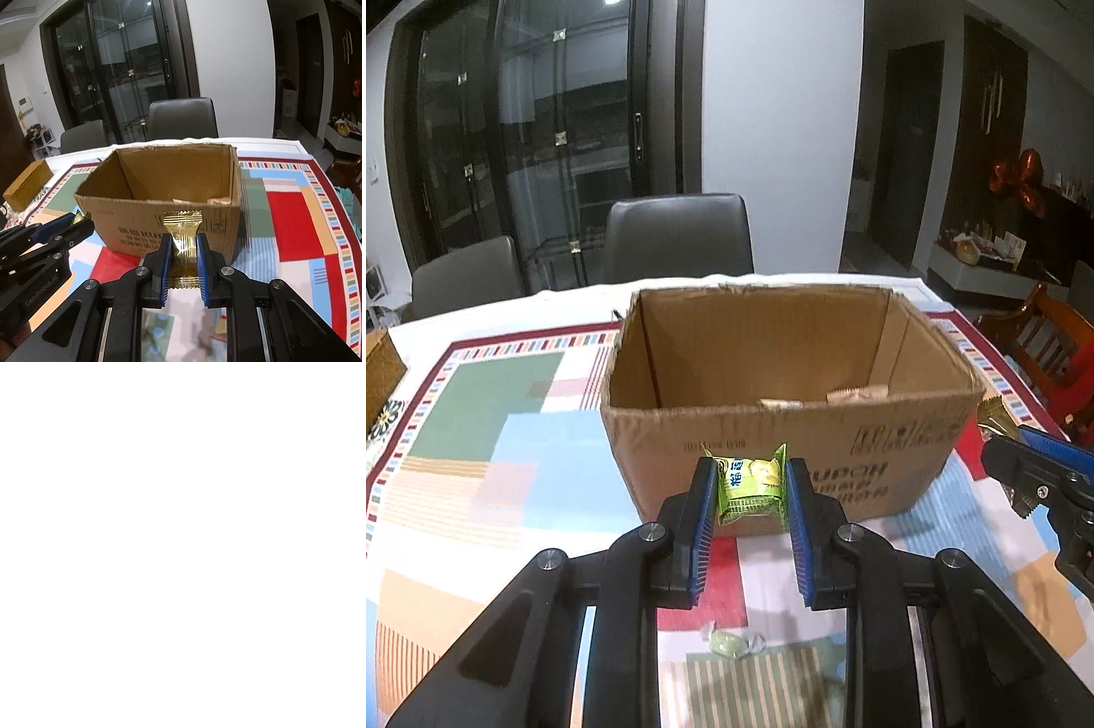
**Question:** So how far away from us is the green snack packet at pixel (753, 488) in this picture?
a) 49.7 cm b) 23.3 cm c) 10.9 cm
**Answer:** c) 10.9 cm

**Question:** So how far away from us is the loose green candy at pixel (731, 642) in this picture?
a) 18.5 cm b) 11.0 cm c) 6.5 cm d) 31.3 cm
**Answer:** a) 18.5 cm

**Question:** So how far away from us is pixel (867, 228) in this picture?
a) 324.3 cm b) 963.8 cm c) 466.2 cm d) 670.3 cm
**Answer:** a) 324.3 cm

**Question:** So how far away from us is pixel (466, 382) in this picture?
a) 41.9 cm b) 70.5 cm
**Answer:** a) 41.9 cm

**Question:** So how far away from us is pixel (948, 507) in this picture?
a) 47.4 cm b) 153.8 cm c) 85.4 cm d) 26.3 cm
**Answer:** d) 26.3 cm

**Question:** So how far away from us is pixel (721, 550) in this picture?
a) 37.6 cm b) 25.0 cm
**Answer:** b) 25.0 cm

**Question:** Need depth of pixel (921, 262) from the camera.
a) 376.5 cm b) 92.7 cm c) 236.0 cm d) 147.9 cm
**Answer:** c) 236.0 cm

